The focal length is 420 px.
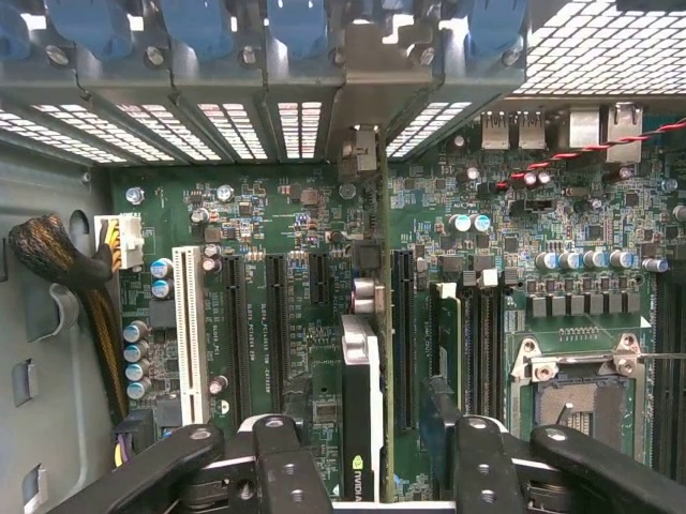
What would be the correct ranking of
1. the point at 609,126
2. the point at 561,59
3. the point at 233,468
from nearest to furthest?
1. the point at 233,468
2. the point at 561,59
3. the point at 609,126

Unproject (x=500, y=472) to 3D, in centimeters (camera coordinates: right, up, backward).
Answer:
(3.1, -4.1, -8.2)

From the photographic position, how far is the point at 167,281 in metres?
0.20

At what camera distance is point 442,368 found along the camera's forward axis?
0.675ft

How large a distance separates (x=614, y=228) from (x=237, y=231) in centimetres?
19.4

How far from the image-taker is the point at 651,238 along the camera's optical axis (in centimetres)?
22.1

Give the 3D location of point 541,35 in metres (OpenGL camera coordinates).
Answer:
(0.057, 0.065, -0.120)

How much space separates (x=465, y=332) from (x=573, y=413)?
7.7cm

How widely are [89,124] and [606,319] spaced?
24.7 cm

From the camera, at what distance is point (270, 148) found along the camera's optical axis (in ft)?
0.55

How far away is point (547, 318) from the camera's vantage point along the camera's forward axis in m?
0.22

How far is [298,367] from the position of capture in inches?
8.26

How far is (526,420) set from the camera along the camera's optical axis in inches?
8.72

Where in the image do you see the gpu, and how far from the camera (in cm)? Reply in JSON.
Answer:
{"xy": [363, 354], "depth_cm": 14.3}

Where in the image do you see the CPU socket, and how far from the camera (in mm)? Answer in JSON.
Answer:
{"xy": [578, 395], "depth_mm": 222}

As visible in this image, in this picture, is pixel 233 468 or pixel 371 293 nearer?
pixel 233 468

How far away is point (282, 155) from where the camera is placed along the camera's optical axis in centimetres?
18.2

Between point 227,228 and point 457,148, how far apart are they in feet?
0.38

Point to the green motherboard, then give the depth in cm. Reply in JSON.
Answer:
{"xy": [268, 235], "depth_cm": 20.4}
